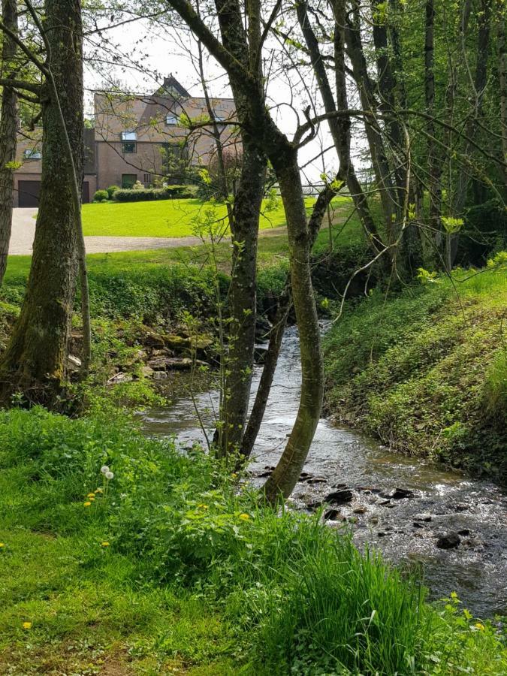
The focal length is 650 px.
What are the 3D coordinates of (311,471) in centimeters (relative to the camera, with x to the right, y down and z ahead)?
(81, 186, 902)

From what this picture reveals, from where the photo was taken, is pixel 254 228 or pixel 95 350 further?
pixel 95 350

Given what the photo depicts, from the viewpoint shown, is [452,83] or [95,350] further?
[95,350]

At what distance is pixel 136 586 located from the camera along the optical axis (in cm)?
403

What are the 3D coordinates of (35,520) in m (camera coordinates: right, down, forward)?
(-1.66, 1.40, 4.94)

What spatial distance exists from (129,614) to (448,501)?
5046mm

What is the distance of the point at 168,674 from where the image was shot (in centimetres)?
322

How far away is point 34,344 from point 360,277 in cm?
1388

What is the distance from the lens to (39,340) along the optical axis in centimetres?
956

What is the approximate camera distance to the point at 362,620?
126 inches

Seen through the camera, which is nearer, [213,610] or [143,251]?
[213,610]

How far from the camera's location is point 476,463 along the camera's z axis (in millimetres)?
8742

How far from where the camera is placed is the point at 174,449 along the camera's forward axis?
6477mm

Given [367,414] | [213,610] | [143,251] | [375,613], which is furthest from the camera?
[143,251]

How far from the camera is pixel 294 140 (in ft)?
16.6

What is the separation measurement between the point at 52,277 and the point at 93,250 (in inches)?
635

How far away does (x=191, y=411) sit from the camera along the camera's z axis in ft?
40.9

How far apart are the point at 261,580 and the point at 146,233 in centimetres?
2934

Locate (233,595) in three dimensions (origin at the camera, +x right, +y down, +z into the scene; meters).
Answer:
(-0.11, 1.51, 3.80)

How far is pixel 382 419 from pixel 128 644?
7.89 m

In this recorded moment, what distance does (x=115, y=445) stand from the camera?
612 cm

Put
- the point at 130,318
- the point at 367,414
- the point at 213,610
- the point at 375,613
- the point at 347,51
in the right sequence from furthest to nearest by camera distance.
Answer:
the point at 130,318
the point at 347,51
the point at 367,414
the point at 213,610
the point at 375,613

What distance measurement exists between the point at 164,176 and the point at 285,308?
5.64 ft
